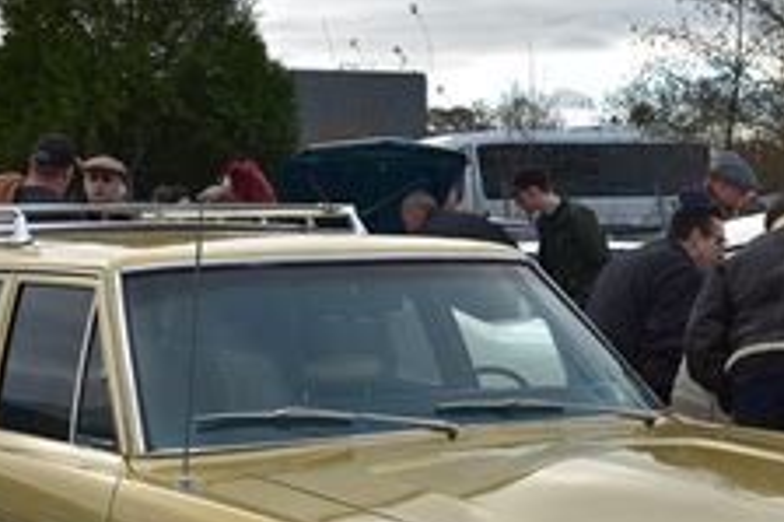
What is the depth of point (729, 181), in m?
8.445
